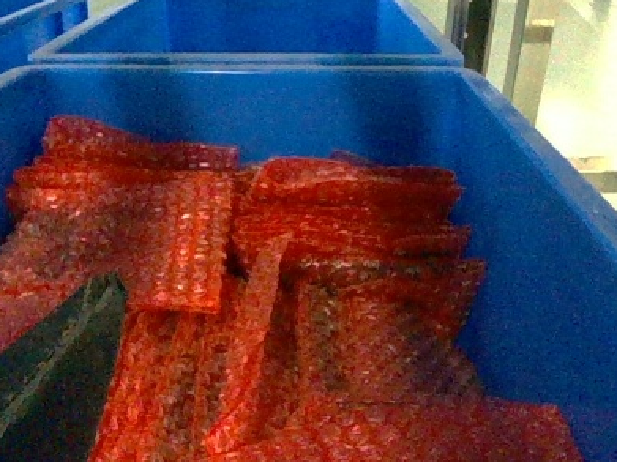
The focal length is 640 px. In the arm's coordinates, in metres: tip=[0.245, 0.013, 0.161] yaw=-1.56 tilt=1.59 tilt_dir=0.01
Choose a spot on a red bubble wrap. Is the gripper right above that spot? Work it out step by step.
Red bubble wrap: pixel (324, 365)
Spot straight below the gripper: below the picture
Gap right in the picture ≈ -0.006 m
Gap up in the picture ≈ 0.146 m
Picture right, in the arm's axes = (cos(yaw), sin(yaw)) = (cos(-1.56), sin(-1.56)) = (0.011, -1.000)
Picture up, in the arm's axes = (-sin(yaw), cos(yaw)) = (1.000, 0.011)
Move = gap right × picture right + gap up × picture up = -0.006 × (0.011, -1.000) + 0.146 × (1.000, 0.011) = (0.146, 0.008) m
Goal = tip + move = (0.245, 0.013) + (0.146, 0.008) = (0.391, 0.021) m
Length of the move = √(0.146² + 0.008²) = 0.146 m
Lined up (within 0.02 m)? 0.146 ≥ 0.02, so no
